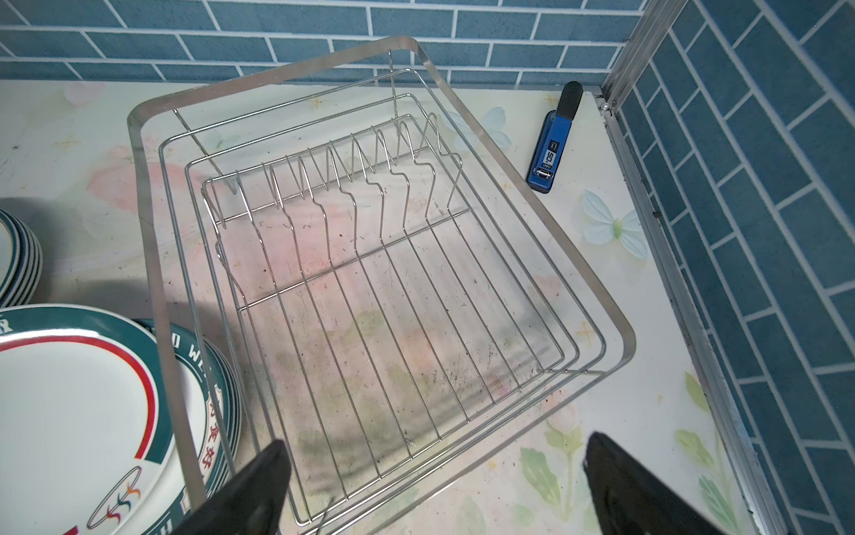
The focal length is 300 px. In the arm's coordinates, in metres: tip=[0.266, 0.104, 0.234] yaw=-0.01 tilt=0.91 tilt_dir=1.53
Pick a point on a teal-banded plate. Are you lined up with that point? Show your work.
Teal-banded plate: at (164, 509)
Going straight down, the gripper lands at: (422, 438)
Offset right in the image ≈ -0.215 m
Offset up in the image ≈ -0.047 m
Image right, in the arm's axes = (cos(yaw), sin(yaw)) = (cos(-0.01), sin(-0.01)) = (1.000, -0.010)
Image up, in the arm's axes = (-sin(yaw), cos(yaw)) = (0.010, 1.000)
Move = offset right * image right + offset up * image up = -0.215 * (1.000, -0.010) + (-0.047) * (0.010, 1.000) = (-0.215, -0.045) m
New position = tip + move = (0.266, 0.104) + (-0.215, -0.045) = (0.051, 0.059) m
Distance to move = sqrt((-0.215)^2 + (-0.045)^2) = 0.220 m
Lined up (within 0.02 m)? 0.220 >= 0.02, so no
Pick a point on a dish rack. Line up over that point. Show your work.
Dish rack: at (384, 268)
Going straight down, the gripper lands at: (422, 438)
Offset right in the image ≈ -0.048 m
Offset up in the image ≈ 0.173 m
Image right, in the arm's axes = (cos(yaw), sin(yaw)) = (cos(-0.01), sin(-0.01)) = (1.000, -0.010)
Image up, in the arm's axes = (-sin(yaw), cos(yaw)) = (0.010, 1.000)
Move = offset right * image right + offset up * image up = -0.048 * (1.000, -0.010) + 0.173 * (0.010, 1.000) = (-0.046, 0.173) m
New position = tip + move = (0.266, 0.104) + (-0.046, 0.173) = (0.220, 0.277) m
Distance to move = sqrt((-0.046)^2 + 0.173^2) = 0.179 m
Lined up to begin with (within 0.02 m)? 0.179 >= 0.02, so no
